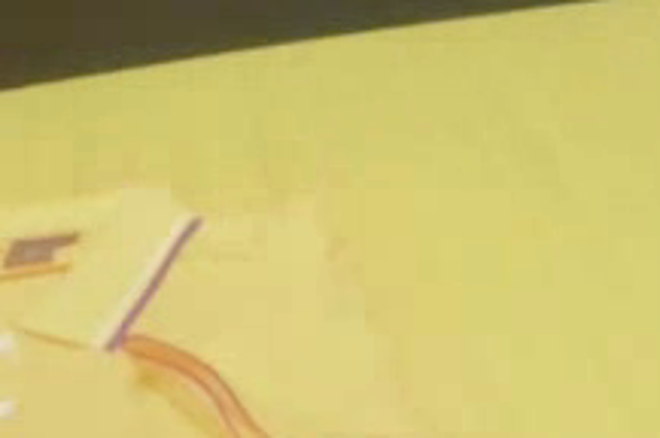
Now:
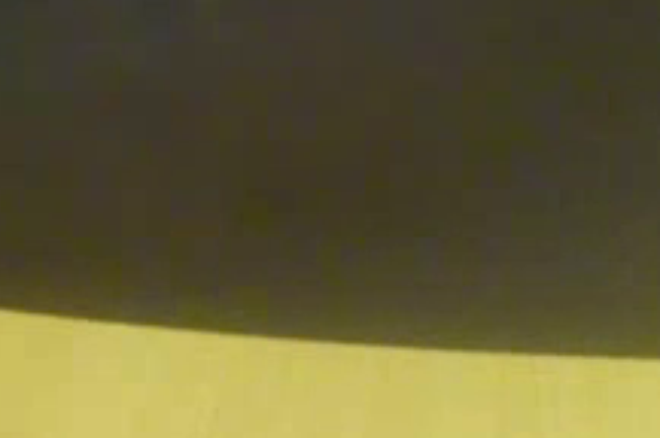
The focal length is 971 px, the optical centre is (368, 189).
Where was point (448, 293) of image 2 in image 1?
[197, 26]
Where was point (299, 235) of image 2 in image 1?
[94, 9]
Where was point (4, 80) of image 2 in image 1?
out of view
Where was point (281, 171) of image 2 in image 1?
out of view
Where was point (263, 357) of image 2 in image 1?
[90, 87]
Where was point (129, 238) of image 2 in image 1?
out of view
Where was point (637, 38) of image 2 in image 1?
out of view
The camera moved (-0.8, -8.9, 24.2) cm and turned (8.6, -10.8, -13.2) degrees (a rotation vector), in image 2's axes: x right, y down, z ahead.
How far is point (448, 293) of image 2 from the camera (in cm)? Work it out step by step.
Match in image 1: (197, 26)
Lens distortion: too large to triangulate
Estimated depth ≈ 42.5 cm
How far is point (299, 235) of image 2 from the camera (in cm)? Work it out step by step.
Match in image 1: (94, 9)
Lens distortion: too large to triangulate
Estimated depth ≈ 42.1 cm
